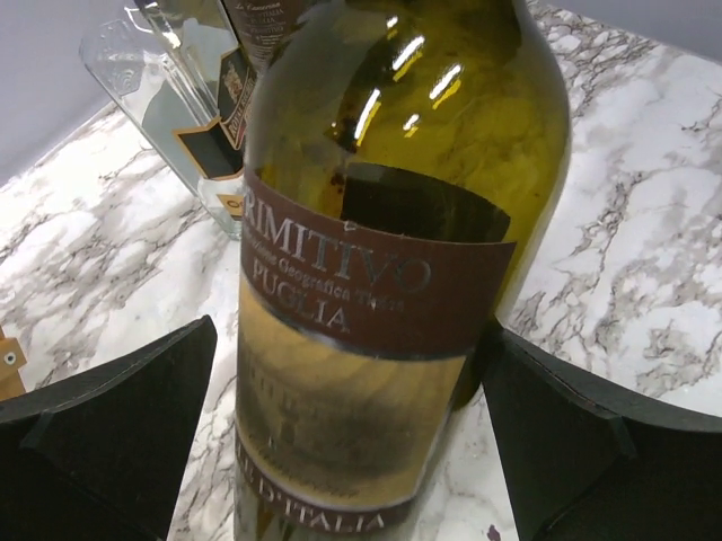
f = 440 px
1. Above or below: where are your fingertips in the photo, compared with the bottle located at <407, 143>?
below
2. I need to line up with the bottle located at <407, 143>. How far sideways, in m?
0.015 metres to the right
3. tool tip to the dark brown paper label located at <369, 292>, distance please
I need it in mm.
around 65 millimetres
